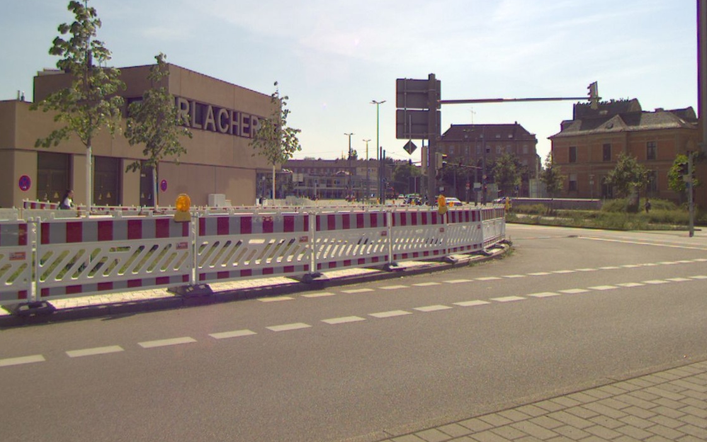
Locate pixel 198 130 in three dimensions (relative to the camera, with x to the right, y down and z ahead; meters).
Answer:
(-8.28, -4.63, 32.06)

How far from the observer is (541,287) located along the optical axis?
9.53m

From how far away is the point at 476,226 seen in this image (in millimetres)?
15322

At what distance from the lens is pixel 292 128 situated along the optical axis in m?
25.4

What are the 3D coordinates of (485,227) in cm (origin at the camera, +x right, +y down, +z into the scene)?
(333, 13, 1651)

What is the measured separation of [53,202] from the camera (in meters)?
19.2

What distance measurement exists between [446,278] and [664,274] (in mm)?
3789

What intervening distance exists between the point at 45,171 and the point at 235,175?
14933 millimetres

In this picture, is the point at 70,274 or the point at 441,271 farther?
the point at 441,271

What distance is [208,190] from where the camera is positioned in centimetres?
3262

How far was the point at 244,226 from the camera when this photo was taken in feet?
30.2

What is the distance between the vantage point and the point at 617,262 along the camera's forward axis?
13137 mm

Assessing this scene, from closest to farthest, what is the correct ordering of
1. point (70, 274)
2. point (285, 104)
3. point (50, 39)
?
1. point (70, 274)
2. point (50, 39)
3. point (285, 104)

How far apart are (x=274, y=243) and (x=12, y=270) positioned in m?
7.81

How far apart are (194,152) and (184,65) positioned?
4355 millimetres

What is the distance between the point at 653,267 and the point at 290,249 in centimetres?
793

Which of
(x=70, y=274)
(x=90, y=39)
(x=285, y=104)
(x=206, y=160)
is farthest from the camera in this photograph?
(x=206, y=160)

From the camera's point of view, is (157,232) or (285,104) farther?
(285,104)

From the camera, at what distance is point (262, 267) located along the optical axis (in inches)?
373

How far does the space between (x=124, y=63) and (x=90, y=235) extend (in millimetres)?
25016

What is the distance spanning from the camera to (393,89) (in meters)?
25.2

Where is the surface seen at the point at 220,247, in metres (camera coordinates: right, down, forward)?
(-3.65, 0.70, 16.70)

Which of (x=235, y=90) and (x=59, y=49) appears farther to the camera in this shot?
(x=235, y=90)
